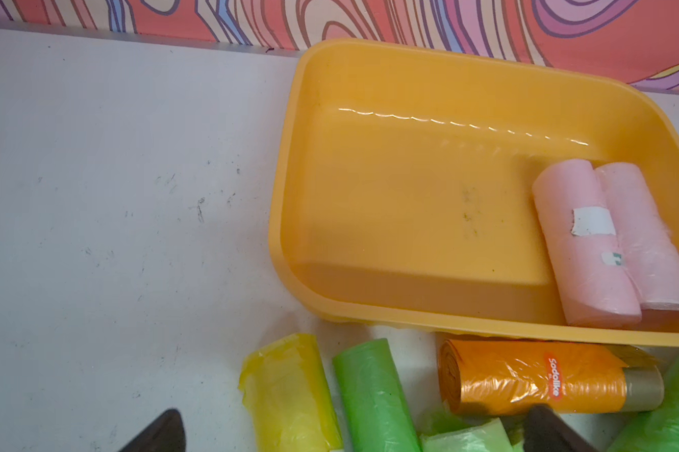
If one arm comes in from the left edge of the photo and another from the right, which arm is nearer to the orange roll @ (499,378), left or right?
right

To push the orange roll @ (499,378) toward the gripper, which side of it should your hand go on, right or left, as seen from the camera?
right

